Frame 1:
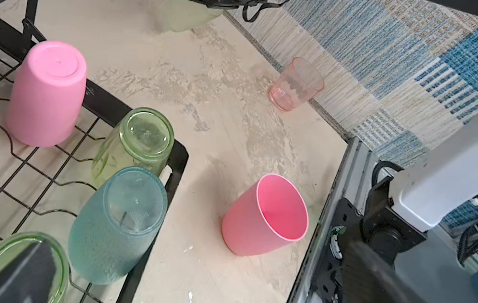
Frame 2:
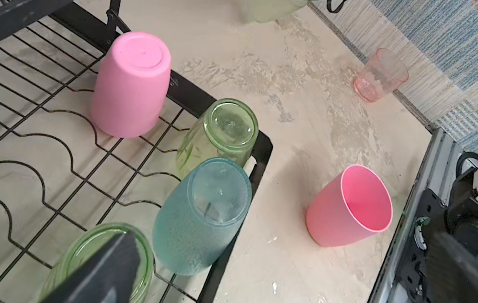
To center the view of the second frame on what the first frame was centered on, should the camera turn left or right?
right

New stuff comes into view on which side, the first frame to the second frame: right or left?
left

